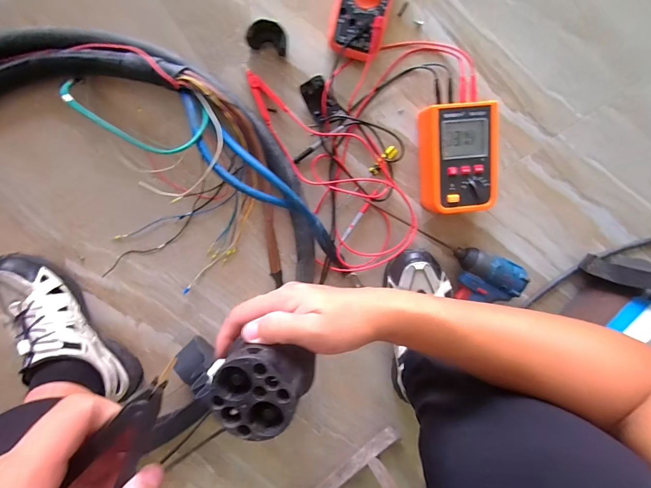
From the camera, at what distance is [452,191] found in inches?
20.50

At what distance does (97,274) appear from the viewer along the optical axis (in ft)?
1.799

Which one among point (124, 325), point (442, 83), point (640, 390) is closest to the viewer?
point (640, 390)

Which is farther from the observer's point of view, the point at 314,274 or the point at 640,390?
the point at 314,274

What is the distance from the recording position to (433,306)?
0.276 metres

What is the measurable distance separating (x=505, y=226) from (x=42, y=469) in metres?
0.644

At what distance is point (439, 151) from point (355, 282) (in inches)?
9.70

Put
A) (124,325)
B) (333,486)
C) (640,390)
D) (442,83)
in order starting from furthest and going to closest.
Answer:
(333,486) > (124,325) > (442,83) > (640,390)

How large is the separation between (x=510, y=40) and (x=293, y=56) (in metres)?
0.352

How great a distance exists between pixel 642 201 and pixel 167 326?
861 millimetres

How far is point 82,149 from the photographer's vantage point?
51.5 centimetres

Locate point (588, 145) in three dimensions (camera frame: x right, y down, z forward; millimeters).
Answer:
(450, -169, 588)

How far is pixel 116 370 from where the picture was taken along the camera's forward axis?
52.4 centimetres

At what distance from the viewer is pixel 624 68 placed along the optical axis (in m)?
0.578

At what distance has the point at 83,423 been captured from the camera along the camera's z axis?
0.561ft

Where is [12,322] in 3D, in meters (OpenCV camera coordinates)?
(-0.448, 0.113, 0.492)

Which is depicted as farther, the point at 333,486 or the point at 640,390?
the point at 333,486

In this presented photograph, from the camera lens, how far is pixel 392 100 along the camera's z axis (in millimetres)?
546

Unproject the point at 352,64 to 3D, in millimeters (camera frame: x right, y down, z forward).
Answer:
(42, -279, 532)

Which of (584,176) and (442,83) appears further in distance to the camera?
(584,176)

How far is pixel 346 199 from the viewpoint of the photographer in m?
0.570

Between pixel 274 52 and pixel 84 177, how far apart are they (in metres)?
0.347

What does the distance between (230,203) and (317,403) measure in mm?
417
